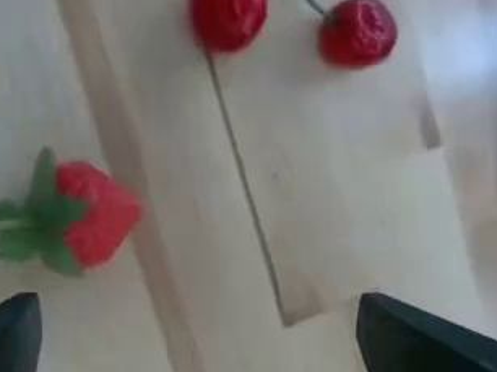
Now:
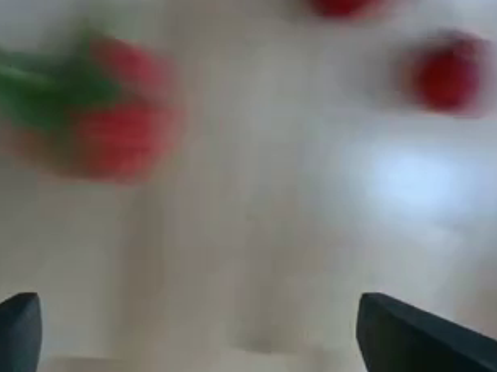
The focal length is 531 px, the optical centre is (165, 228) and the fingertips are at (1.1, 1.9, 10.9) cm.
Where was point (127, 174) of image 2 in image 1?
[110, 254]
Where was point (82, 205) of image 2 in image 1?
[102, 283]
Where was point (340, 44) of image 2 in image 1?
[252, 62]
